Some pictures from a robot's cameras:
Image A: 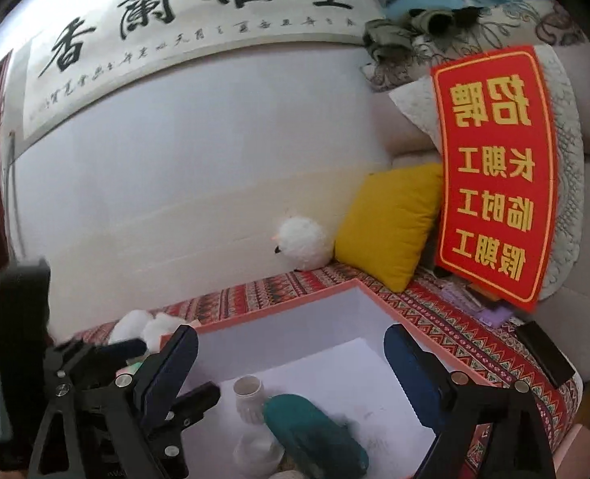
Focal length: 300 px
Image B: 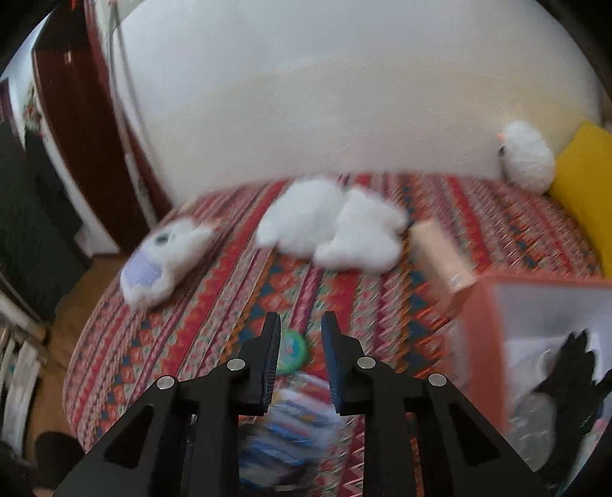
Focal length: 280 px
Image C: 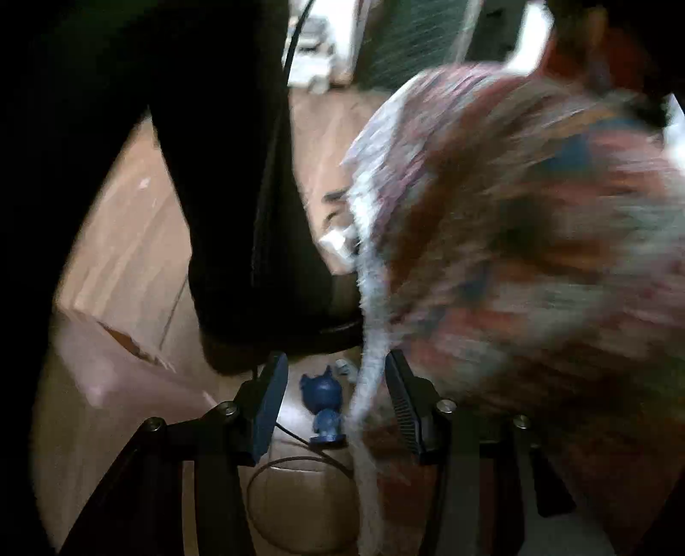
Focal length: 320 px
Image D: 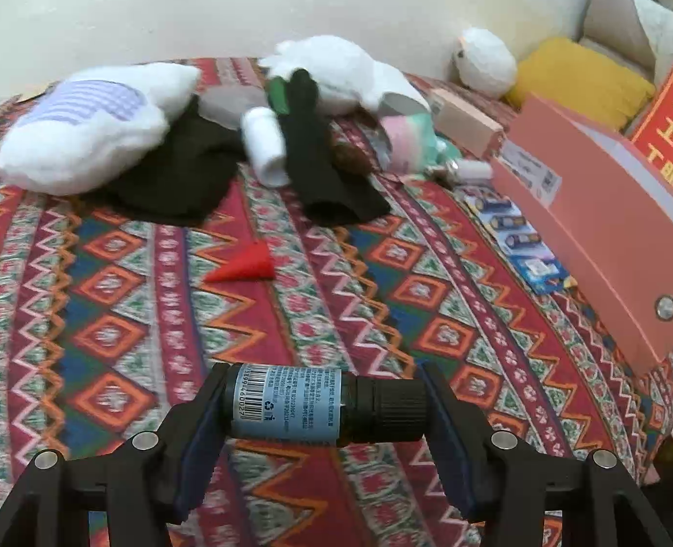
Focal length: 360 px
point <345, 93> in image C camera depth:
159.2 centimetres.
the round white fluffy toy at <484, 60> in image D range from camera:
71.8 centimetres.
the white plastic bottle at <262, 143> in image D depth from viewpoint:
29.2 centimetres.
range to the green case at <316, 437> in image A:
20.8 centimetres.
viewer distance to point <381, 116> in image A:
78.6 centimetres.
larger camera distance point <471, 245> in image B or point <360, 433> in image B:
Point <471, 245> in image B.
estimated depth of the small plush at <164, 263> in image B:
32.6 centimetres.
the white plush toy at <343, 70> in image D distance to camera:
37.8 centimetres.
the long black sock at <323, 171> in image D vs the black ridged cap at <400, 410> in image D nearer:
The black ridged cap.
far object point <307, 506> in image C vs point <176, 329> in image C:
Point <176, 329> in image C.
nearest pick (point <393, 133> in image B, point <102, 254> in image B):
Point <393, 133> in image B.
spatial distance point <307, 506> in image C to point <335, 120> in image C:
146.4 centimetres.
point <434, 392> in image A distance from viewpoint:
5.1 centimetres.
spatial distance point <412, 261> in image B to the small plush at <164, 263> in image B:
36.7 centimetres.
